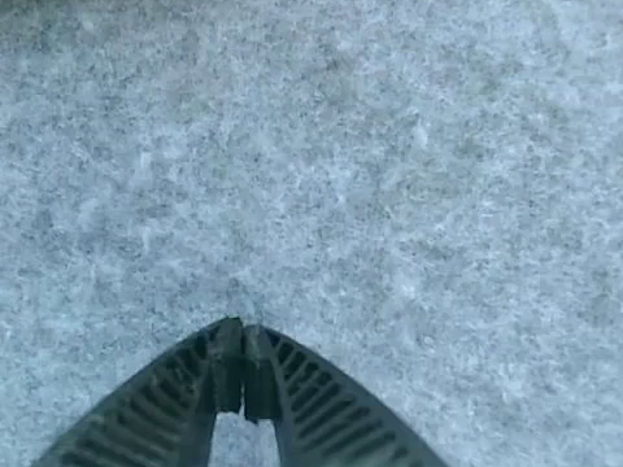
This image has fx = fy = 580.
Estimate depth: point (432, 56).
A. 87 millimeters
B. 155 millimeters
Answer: B
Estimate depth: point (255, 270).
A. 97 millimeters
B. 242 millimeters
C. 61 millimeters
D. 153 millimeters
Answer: D
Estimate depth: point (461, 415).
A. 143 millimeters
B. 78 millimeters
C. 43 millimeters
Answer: A
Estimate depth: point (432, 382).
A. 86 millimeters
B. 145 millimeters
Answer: B
